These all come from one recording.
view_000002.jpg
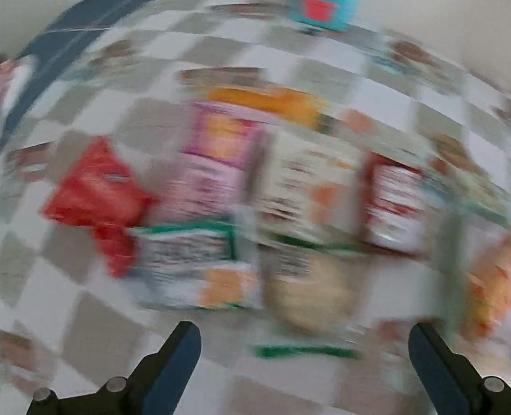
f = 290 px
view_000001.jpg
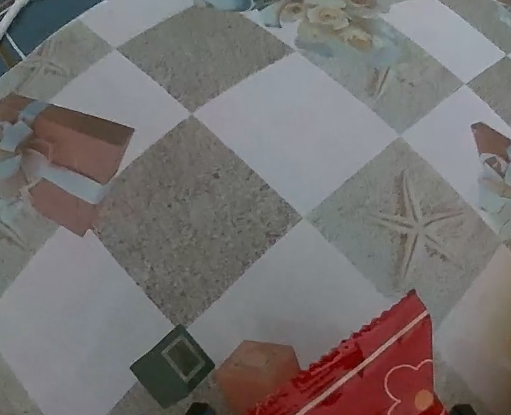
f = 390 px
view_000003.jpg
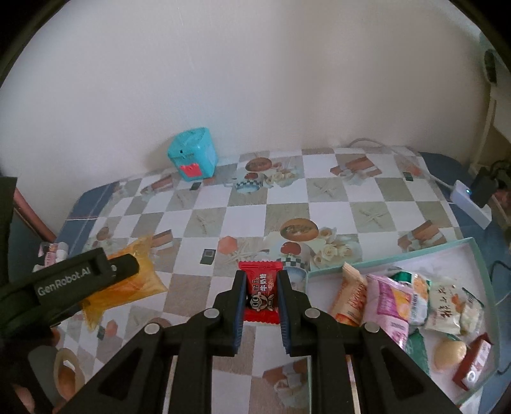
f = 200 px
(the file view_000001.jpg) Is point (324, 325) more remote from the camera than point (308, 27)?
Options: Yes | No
No
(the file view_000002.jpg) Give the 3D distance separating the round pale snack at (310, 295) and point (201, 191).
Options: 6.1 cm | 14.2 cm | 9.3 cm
9.3 cm
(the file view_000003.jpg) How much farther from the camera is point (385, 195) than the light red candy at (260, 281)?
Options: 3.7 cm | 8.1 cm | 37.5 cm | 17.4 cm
17.4 cm
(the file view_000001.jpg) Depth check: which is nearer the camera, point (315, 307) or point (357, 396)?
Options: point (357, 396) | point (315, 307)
point (357, 396)
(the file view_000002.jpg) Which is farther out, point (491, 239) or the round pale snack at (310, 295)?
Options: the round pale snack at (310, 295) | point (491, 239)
point (491, 239)
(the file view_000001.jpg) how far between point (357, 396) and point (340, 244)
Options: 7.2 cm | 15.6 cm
7.2 cm
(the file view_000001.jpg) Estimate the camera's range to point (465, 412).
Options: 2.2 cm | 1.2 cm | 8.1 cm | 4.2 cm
8.1 cm
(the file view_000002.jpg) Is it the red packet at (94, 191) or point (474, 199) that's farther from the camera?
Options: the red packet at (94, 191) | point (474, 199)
point (474, 199)
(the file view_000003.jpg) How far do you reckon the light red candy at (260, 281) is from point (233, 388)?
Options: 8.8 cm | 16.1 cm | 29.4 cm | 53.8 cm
16.1 cm
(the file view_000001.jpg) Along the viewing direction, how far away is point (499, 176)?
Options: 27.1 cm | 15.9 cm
15.9 cm
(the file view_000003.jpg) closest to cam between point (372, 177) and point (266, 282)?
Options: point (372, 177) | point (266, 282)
point (266, 282)
